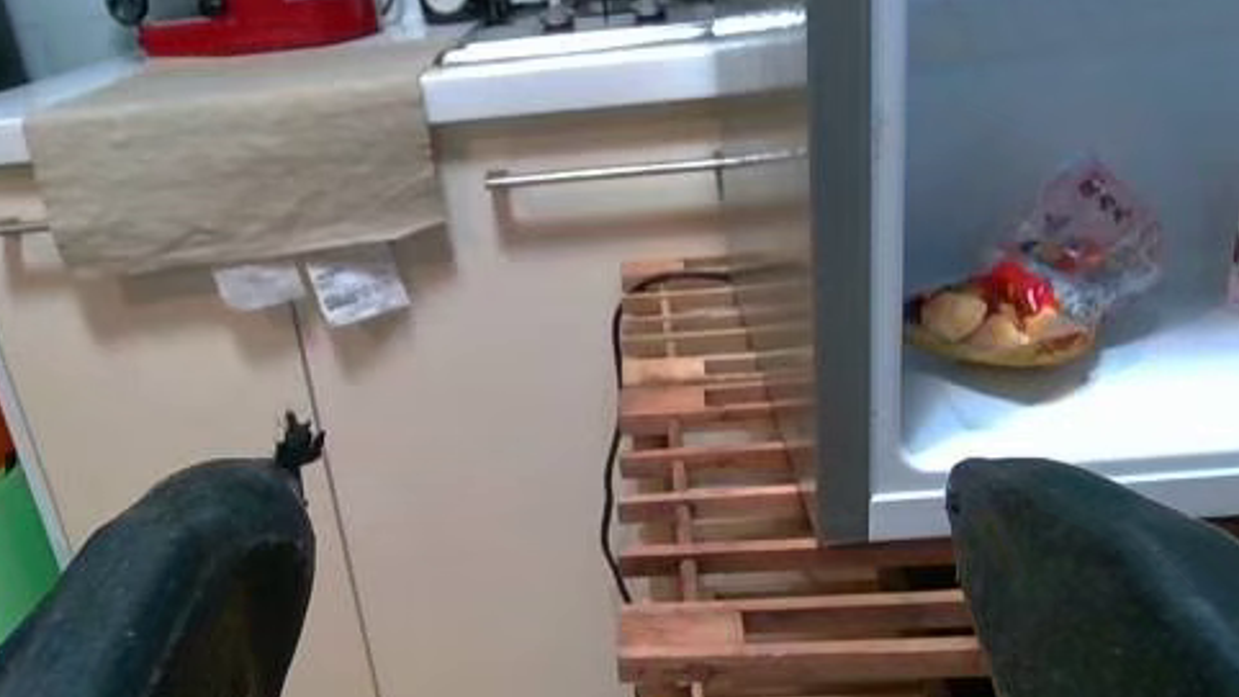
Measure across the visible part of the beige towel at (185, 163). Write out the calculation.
Physical size ≈ 31.9 cm
Opposite edges: (37, 180), (431, 137)
Size in pixels = √((431 − 37)² + (180 − 137)²) = 396 px
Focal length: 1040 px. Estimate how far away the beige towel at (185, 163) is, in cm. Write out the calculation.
Distance = focal length × physical size / size in pixels = 1040 × 31.9 / 396 = 83.8 cm
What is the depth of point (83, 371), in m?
0.921
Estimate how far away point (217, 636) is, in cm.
7.4
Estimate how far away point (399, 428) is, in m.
0.926
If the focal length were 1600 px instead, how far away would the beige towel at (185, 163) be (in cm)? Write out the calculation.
Distance = focal length × physical size / size in pixels = 1600 × 31.9 / 396 = 128.9 cm
